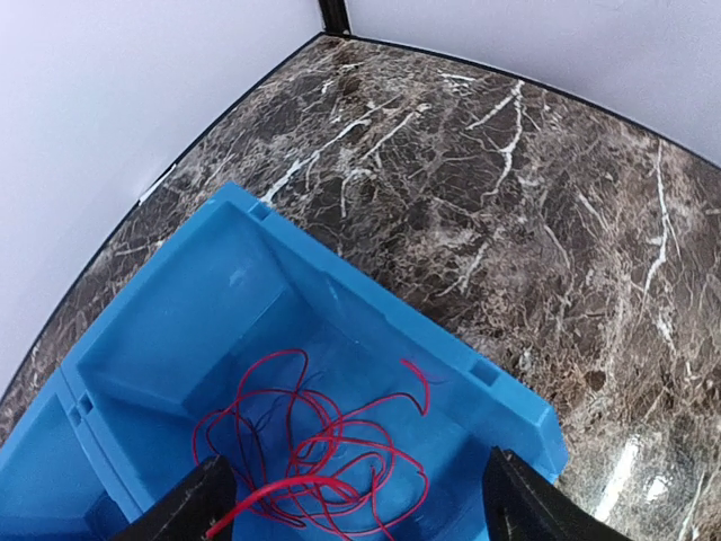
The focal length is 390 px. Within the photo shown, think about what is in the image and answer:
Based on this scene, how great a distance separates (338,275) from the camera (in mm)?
172

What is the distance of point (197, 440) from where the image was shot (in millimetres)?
237

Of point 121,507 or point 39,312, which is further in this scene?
point 39,312

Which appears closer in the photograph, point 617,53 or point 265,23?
point 617,53

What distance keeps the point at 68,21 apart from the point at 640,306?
56.3 cm

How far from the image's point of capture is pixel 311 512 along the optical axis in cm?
21.9

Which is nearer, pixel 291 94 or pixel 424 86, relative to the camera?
pixel 424 86

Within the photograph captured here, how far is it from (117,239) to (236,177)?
0.15 m

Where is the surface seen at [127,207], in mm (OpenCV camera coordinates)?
(-271, -78, 412)

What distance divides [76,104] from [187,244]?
10.42 inches

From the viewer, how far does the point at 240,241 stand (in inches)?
9.11

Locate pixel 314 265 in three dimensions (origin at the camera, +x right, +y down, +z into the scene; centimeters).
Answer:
(-1.7, -0.3, 17.8)

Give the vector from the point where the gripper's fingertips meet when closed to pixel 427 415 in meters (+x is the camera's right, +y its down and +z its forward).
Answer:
(0.047, 0.039, 0.145)

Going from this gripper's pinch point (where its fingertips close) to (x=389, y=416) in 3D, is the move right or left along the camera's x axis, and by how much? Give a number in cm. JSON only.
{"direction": "right", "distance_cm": 2.3}

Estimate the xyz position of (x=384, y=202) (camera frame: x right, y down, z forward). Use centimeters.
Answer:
(2.9, -6.0, 32.7)

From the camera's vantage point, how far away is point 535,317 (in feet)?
0.84

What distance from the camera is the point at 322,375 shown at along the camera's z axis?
26.3 cm

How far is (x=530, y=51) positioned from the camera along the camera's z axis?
40.6cm

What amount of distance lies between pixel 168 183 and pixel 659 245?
19.54 inches

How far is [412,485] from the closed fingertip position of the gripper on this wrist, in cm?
15.4

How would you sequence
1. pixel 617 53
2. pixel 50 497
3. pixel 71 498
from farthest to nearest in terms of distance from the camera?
pixel 617 53, pixel 71 498, pixel 50 497

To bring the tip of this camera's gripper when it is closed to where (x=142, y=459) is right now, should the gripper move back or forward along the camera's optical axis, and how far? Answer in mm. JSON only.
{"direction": "forward", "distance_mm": 65}

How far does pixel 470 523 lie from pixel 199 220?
0.751 feet

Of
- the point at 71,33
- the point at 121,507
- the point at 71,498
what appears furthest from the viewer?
the point at 71,33

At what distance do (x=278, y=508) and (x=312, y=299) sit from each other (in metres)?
0.15

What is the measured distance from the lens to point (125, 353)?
20.2cm

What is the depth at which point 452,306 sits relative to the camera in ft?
0.90
